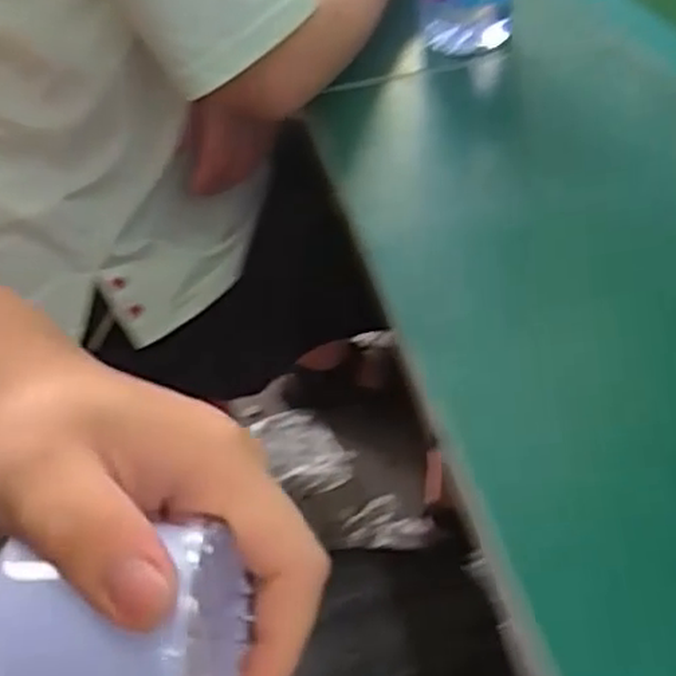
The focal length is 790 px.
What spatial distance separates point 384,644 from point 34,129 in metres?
0.41

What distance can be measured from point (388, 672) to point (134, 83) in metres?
0.39

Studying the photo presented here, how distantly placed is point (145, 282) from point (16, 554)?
15.20 inches

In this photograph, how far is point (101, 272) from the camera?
0.60 metres

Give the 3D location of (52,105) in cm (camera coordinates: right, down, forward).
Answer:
(-19.8, -16.4, 54.5)

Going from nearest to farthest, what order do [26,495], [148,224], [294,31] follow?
[26,495] → [294,31] → [148,224]

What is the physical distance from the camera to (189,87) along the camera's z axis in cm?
45.1

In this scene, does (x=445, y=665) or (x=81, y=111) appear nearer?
(x=445, y=665)

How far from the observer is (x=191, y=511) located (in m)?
0.24

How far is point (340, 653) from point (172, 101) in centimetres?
35.5

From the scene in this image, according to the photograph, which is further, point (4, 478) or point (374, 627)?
point (374, 627)

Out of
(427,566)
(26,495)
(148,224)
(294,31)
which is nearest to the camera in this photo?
(26,495)

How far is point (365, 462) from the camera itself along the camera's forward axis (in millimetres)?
1220

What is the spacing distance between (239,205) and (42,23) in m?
0.21

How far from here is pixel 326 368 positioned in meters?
1.28

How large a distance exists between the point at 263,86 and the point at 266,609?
34.4cm

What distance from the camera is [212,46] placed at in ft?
1.45

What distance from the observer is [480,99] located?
57.2 cm

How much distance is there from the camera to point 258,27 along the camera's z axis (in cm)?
45.2

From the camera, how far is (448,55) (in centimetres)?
58.2

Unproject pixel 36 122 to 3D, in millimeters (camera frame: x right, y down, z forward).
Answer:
(-213, -154, 555)

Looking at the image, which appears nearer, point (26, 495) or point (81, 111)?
point (26, 495)

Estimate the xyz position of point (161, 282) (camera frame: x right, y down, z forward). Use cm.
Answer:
(-13.4, -4.5, 61.0)
